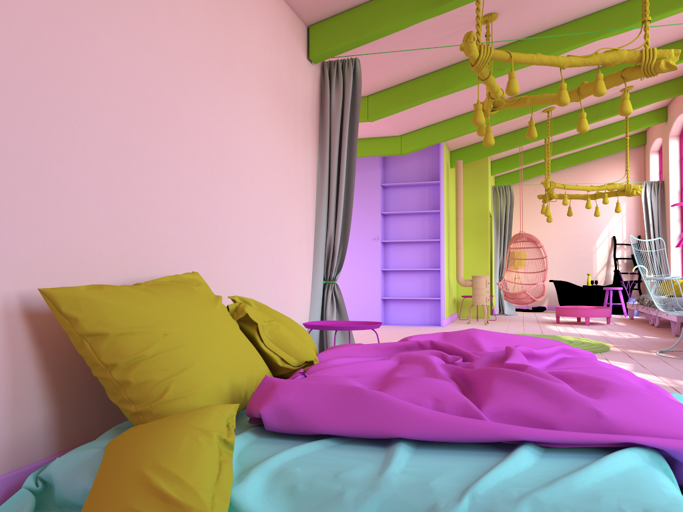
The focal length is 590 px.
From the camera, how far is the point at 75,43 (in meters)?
2.40

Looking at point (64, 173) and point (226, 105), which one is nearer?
point (64, 173)

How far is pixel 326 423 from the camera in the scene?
79.2 inches

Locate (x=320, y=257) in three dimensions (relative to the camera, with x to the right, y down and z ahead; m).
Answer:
(-0.18, -0.04, 5.15)

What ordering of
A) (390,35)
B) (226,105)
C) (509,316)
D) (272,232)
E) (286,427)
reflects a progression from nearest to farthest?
1. (286,427)
2. (226,105)
3. (272,232)
4. (390,35)
5. (509,316)

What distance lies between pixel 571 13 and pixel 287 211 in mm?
3880

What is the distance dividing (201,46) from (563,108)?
789 centimetres

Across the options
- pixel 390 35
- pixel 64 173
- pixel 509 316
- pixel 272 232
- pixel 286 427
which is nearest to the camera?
pixel 286 427

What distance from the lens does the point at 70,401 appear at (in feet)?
7.75

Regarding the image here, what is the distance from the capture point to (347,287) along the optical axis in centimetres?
991

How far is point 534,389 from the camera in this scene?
2.03 meters

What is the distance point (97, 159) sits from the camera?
253 cm

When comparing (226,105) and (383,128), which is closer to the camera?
(226,105)

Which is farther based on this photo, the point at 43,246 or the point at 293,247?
the point at 293,247

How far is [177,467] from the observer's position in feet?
5.29

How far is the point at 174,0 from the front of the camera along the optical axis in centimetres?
310

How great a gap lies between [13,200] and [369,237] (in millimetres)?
7878

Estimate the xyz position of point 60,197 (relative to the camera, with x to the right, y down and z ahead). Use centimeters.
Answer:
(-110, -26, 232)

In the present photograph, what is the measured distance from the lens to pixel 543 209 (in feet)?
34.9

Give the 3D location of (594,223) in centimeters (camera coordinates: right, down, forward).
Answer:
(594, -92, 1389)

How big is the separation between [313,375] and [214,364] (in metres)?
0.45

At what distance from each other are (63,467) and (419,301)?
319 inches

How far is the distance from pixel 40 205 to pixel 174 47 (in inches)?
50.8
